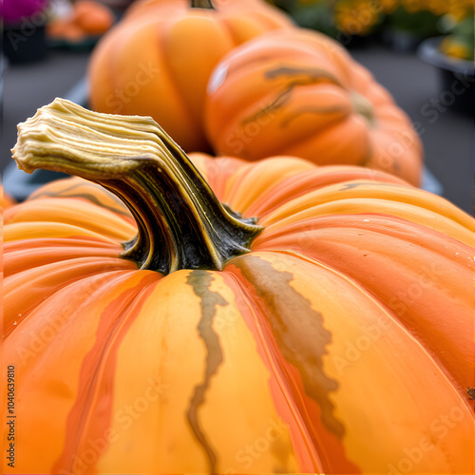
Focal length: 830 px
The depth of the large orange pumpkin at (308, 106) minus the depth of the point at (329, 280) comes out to 405 millimetres.
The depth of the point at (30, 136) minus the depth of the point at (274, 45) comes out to -524 millimetres.
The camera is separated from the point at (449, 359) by 568 millimetres.
